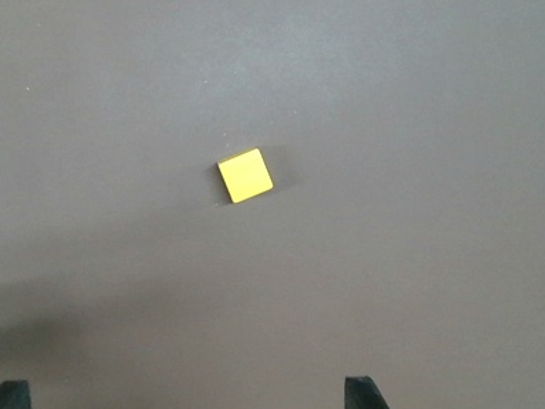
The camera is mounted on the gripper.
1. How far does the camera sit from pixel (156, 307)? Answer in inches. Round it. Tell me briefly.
Maybe 27 inches.
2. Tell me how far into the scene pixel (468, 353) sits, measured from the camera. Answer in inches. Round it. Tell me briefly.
29 inches or so.
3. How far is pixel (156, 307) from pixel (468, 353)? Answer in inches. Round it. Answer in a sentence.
It comes to 16 inches.
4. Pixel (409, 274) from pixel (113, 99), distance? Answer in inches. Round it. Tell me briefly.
Approximately 17 inches.
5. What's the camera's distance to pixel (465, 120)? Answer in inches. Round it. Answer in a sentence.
That's 27 inches.
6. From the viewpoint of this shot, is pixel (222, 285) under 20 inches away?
no
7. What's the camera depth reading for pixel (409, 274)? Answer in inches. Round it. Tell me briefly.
Depth: 28 inches.
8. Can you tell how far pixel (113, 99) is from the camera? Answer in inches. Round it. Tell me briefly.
Approximately 25 inches.
